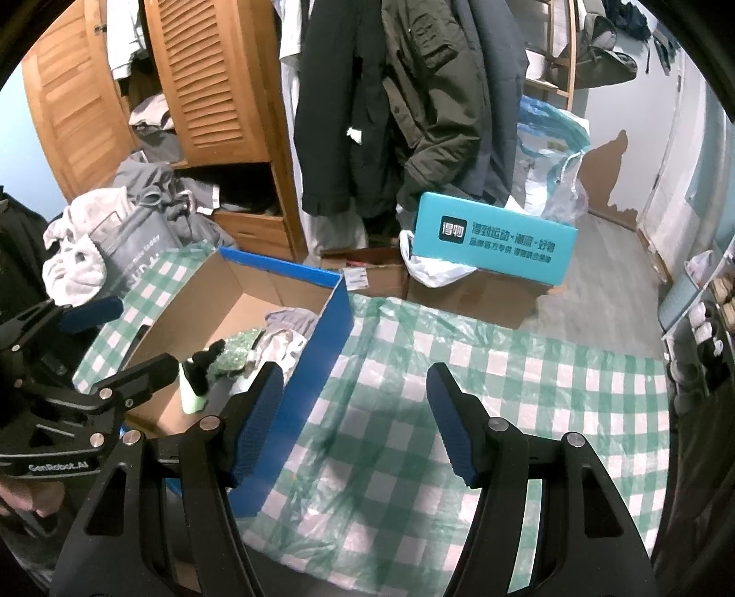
### Give me the range from the camera to the spot at (486, 179).
A) 18.5 cm
B) 30.2 cm
C) 49.5 cm
D) 11.3 cm
C

### For this photo, is the spot at (364, 338) or the spot at (194, 256) closer to the camera?
A) the spot at (364, 338)
B) the spot at (194, 256)
A

### Please report the distance between the lens and the spot at (235, 84).
A) 53.5 cm
B) 116.2 cm
A

### Find how much deeper the spot at (438, 273) is than the spot at (415, 370) in this image.
A) 19.0 cm
B) 8.7 cm
C) 12.9 cm
D) 28.1 cm
A

